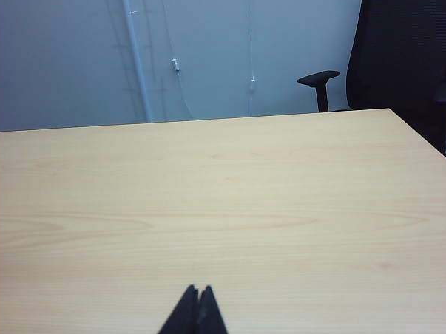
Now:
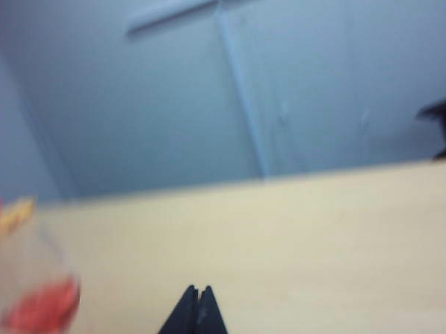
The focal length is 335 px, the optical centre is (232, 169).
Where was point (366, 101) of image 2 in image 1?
[256, 62]
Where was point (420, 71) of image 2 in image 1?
[304, 39]
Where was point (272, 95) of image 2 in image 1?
[164, 43]
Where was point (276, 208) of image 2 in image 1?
[155, 143]
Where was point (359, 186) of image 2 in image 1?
[239, 126]
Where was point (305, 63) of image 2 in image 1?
[200, 12]
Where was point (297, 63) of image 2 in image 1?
[192, 11]
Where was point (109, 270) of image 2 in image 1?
out of view
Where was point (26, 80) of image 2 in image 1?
out of view
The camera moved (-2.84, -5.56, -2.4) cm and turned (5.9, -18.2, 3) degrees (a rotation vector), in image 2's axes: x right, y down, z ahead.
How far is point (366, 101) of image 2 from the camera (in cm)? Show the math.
Same point in image 1: (256, 62)
Lens distortion: small
Without the rotation = (256, 62) rotated by (-5.9, 18.2, -3) degrees = (362, 89)
Disparity in y = 89 - 101 = -12 px
Pixels from centre = 89 - 169 = -80 px
Depth = (focal length · move down - pixels from centre · move ahead) / disparity = (335 · (-5.56) - (-80) · (-2.4)) / (-12) = (-1862.6 - 192) / (-12) = -2054.6 / (-12) = 171.2 cm
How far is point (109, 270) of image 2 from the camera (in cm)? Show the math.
Same point in image 1: out of view, so can't triangulate
Depth ≈ 59.3 cm
